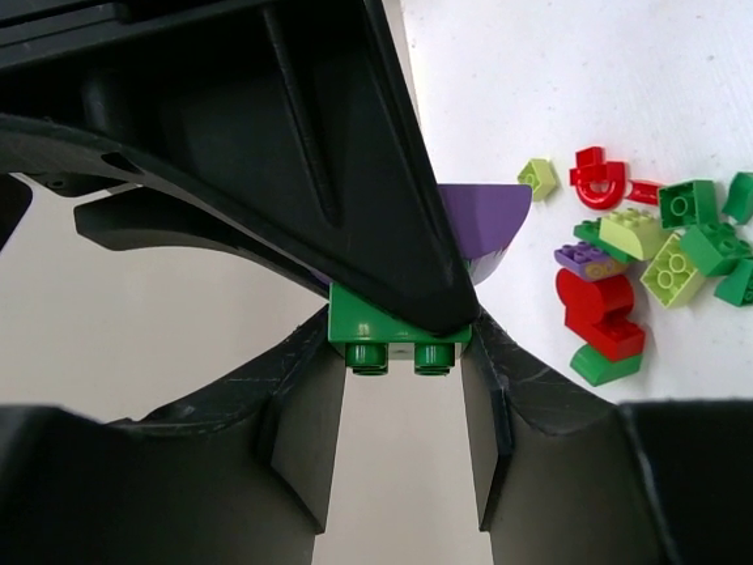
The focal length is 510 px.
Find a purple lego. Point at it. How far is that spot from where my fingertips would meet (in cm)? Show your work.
Where the fingertips would meet: pixel (401, 314), depth ≈ 14.9 cm
Purple lego: pixel (582, 258), depth ≈ 40.2 cm
Ahead = object depth - fingertip depth = 40.2 - 14.9 = 25.3 cm
Right of the fingertips ≈ 13.2 cm
Down from the fingertips ≈ -1.6 cm
Total distance = √(ahead² + right² + down²) = √(25.3² + 13.2² + (-1.6)²) = 28.6 cm
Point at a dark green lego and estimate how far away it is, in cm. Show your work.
Position in the image: (713, 245)
Opposite edges: (696, 225), (734, 269)
Size in the image = √((734 - 696)² + (269 - 225)²) = 58 px
Real size ≈ 3.6 cm
Depth = focal length · real size / size in the image = 510 · 3.6 / 58 = 31.7 cm
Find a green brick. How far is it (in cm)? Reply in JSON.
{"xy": [751, 188], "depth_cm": 31.8}
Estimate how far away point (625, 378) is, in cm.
44.0
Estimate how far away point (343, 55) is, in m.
0.12
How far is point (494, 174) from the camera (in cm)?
61.3
